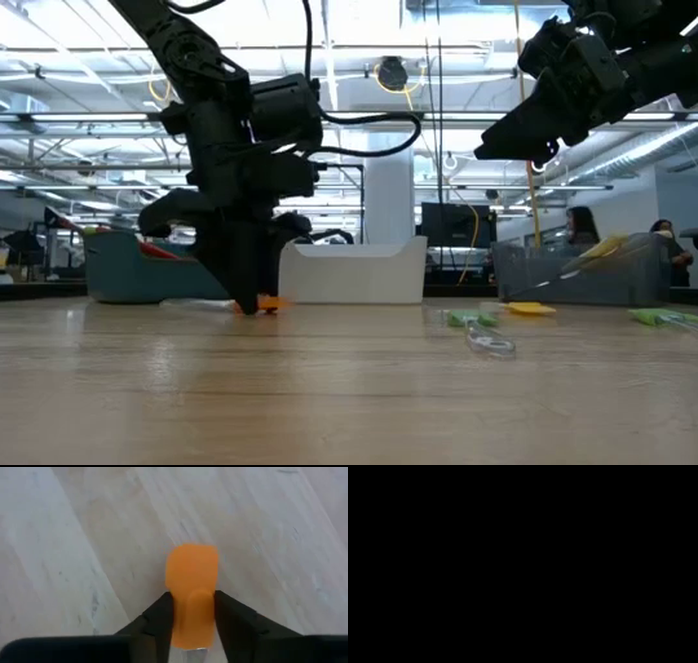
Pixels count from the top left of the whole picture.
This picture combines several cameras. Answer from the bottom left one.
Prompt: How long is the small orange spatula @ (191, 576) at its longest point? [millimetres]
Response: around 53mm

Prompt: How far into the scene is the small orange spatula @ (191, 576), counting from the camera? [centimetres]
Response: around 8.9cm

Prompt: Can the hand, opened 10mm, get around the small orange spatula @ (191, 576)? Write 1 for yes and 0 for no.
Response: 0

